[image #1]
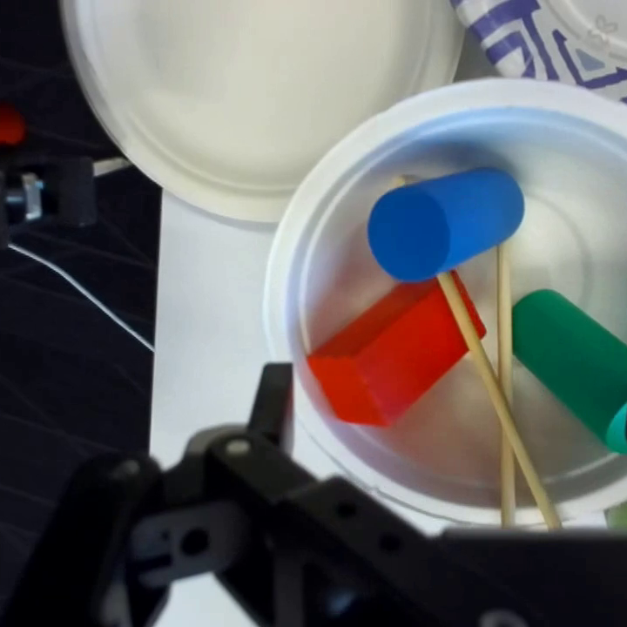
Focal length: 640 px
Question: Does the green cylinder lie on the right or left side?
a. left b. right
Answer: b

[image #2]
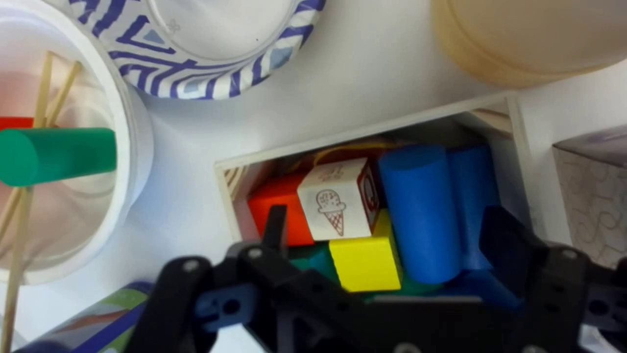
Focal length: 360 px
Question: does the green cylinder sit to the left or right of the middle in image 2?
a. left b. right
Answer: a

